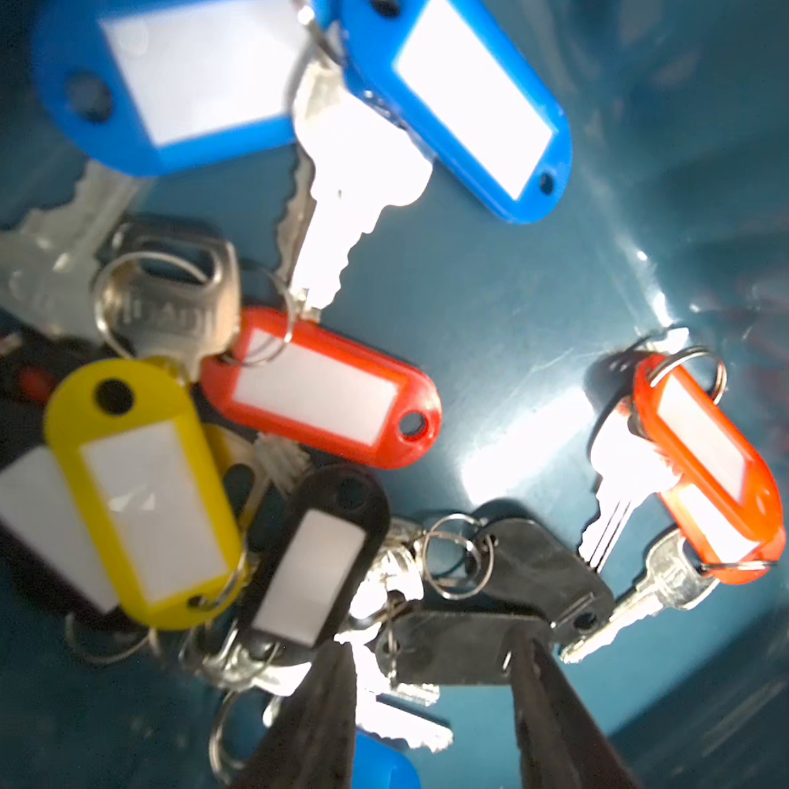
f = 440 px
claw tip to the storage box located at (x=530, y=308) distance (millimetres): 73
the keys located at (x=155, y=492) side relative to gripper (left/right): left
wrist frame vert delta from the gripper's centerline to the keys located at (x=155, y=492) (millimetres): up by 40
